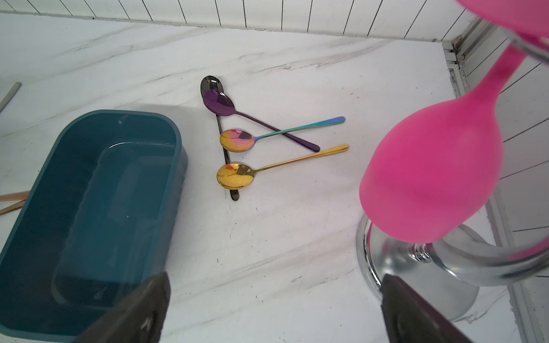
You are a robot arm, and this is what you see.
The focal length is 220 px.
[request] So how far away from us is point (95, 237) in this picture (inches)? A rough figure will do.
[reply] 12 inches
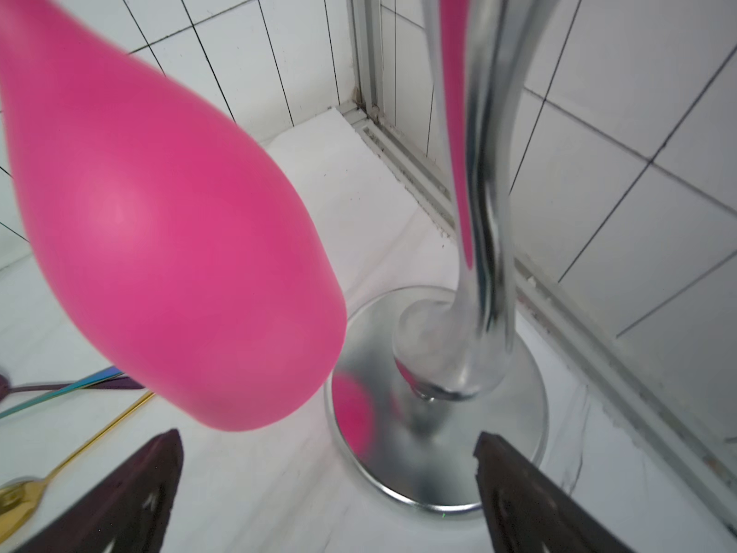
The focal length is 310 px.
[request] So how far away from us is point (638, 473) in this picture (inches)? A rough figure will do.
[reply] 8 inches
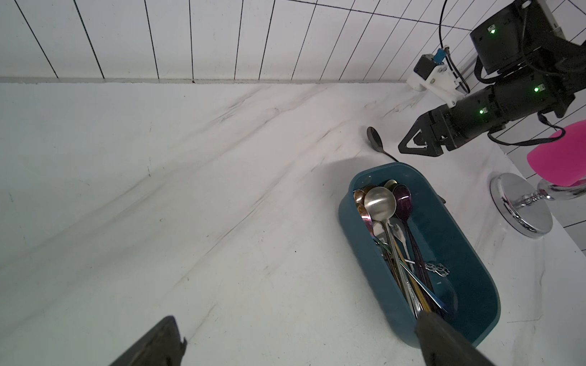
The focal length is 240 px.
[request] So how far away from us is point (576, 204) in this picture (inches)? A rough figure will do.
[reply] 23 inches
